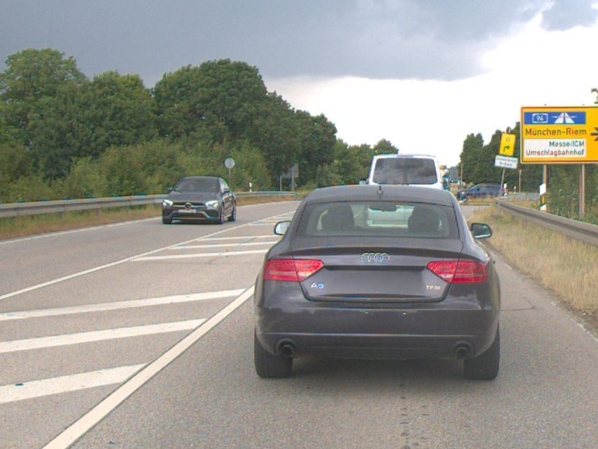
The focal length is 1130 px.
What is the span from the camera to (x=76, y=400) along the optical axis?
7805mm

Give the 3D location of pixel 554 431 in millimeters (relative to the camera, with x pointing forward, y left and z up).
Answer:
(6743, -1535, -1186)

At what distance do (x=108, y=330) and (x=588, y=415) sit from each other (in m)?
5.46

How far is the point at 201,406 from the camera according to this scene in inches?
299

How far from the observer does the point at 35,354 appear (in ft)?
31.9

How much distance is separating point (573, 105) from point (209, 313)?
66.1 feet

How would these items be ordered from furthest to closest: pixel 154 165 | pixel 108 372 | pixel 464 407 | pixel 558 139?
1. pixel 154 165
2. pixel 558 139
3. pixel 108 372
4. pixel 464 407

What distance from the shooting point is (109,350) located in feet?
32.5

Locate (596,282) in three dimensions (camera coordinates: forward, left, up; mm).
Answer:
(13976, -3720, -705)

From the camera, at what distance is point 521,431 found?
6.75 metres

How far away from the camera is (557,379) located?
8.36 m

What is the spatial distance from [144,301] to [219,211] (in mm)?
22356

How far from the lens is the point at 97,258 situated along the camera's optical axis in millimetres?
20600

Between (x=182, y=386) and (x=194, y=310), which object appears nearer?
(x=182, y=386)

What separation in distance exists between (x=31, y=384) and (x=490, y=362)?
3280mm

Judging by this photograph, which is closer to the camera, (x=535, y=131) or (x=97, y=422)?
(x=97, y=422)

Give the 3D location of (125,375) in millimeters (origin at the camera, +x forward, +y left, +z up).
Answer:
(8746, 1289, -1077)

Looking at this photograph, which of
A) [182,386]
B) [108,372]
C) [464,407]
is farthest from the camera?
[108,372]

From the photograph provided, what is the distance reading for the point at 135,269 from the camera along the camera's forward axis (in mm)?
18312

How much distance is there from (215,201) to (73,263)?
640 inches

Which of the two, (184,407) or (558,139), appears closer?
(184,407)

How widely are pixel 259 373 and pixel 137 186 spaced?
40569 mm

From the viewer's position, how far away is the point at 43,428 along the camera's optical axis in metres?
7.02
